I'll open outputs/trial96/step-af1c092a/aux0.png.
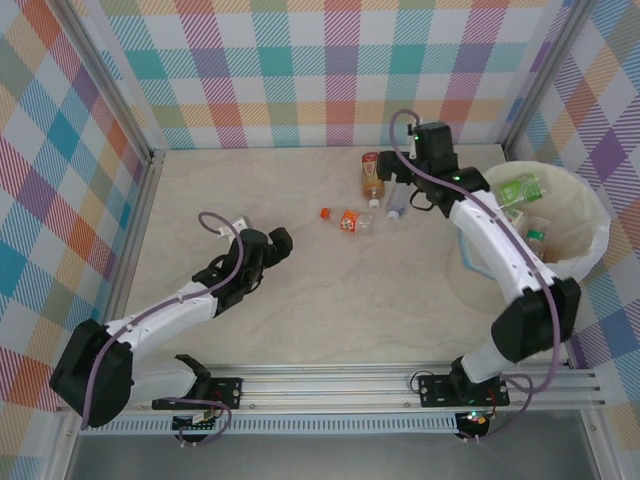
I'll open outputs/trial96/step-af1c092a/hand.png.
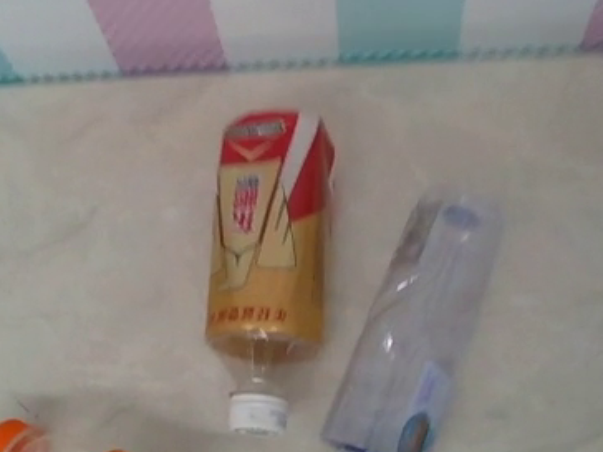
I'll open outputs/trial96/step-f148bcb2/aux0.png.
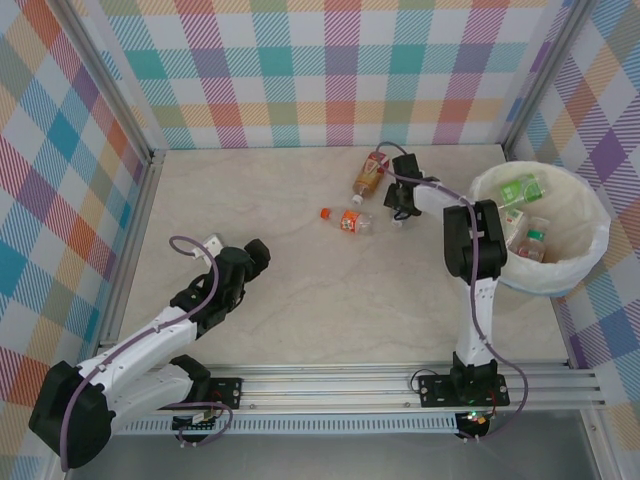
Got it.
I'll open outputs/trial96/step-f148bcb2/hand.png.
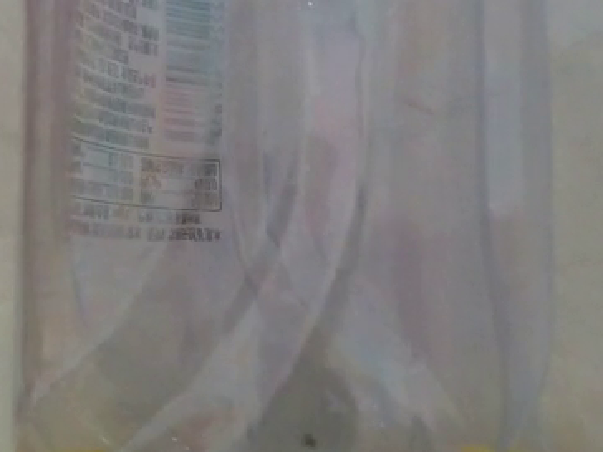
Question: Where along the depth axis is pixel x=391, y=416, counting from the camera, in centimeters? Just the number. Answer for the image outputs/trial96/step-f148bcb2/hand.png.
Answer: 9.5

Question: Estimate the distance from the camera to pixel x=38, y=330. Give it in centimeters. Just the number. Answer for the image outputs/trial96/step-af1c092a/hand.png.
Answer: 40.4

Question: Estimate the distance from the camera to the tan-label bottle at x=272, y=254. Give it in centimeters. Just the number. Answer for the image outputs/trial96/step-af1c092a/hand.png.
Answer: 34.4

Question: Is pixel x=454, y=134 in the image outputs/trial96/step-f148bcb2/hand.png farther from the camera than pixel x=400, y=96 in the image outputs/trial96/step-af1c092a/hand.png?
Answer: no

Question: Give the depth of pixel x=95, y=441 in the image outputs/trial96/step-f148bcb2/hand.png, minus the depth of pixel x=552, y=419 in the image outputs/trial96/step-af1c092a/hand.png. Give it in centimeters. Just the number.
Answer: -25.5

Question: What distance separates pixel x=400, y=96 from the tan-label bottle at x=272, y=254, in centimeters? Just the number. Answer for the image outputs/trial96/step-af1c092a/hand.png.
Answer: 18.3

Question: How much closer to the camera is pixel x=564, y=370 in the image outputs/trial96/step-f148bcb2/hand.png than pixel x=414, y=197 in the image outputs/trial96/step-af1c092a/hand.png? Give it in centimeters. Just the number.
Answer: 33.2

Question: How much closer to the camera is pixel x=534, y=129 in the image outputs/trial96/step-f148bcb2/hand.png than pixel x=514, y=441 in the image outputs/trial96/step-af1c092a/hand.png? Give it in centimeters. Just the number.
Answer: 25.2

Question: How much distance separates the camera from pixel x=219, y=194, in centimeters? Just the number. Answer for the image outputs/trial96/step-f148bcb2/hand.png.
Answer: 10.2

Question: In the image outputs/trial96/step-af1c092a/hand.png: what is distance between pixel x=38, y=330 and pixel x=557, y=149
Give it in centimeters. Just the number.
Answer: 35.5

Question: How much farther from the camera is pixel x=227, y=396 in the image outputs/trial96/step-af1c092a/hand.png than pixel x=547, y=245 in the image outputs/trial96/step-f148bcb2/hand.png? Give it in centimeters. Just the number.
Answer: 27.7

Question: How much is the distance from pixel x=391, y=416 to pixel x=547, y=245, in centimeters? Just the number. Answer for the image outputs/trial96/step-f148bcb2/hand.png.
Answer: 3.4

